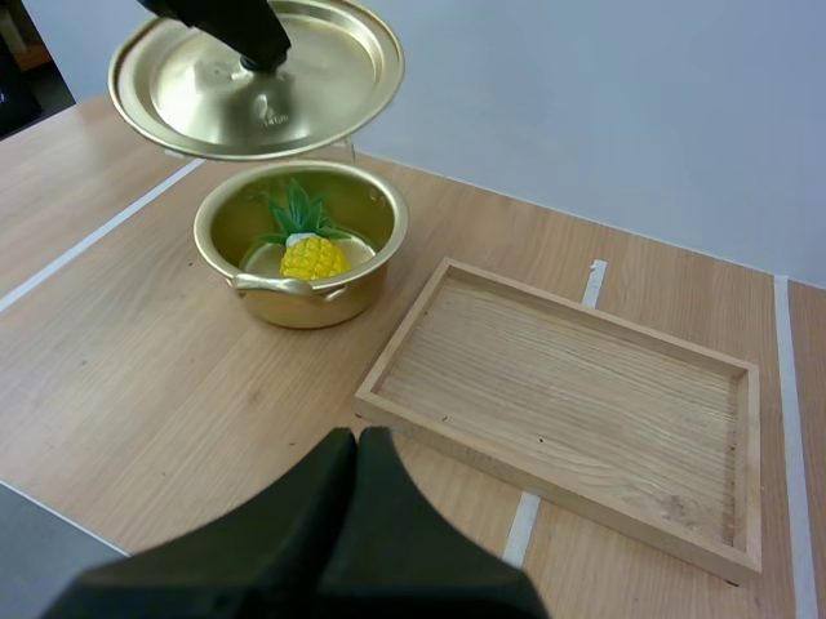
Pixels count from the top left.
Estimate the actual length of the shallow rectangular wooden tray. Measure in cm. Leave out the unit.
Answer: 26.0
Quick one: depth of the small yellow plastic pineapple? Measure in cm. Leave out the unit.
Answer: 38.3
